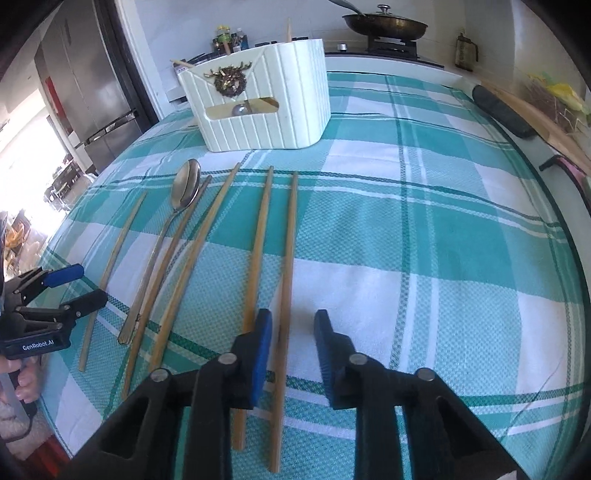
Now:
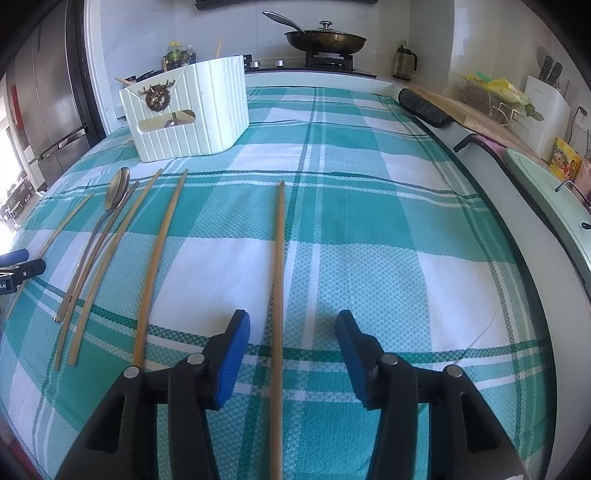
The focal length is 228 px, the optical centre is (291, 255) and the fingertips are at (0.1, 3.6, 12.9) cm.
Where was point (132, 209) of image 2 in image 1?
[210, 212]
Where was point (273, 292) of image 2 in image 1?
[397, 336]
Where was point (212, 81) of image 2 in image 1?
[299, 66]
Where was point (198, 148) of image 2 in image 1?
[281, 141]
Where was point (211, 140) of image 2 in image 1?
[297, 133]
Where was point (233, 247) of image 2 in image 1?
[349, 277]
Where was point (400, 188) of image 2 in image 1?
[499, 212]
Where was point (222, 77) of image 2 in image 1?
[308, 62]
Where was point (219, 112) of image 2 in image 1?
[306, 102]
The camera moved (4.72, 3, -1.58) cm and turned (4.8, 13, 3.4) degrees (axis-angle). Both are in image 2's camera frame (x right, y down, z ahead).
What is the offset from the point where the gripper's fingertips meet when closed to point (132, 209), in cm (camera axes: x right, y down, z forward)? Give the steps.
Same point in image 1: (210, 212)
Lens distortion: too large to triangulate
Depth by eye ≈ 18.6 cm
Right of the camera ≈ -16.2 cm
Down from the camera ≈ -4.7 cm
From the fingertips = (right, down, depth) - fingertips = (-16.2, -4.7, 18.6) - (0.1, 3.6, 12.9) = (-16.3, -8.3, 5.7) cm
Between the fingers? no
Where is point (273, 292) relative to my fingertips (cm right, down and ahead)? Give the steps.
Same point in image 1: (397, 336)
Lens distortion: too large to triangulate
Depth by eye ≈ 13.6 cm
Right of the camera = (x - centre x) · depth / focal length = (273 - 291) · 13.6 / 228 = -1.1 cm
Down from the camera = (y - centre y) · depth / focal length = (292 - 255) · 13.6 / 228 = 2.2 cm
From the fingertips = (right, down, depth) - fingertips = (-1.1, 2.2, 13.6) - (0.1, 3.6, 12.9) = (-1.2, -1.4, 0.7) cm
Between the fingers? maybe
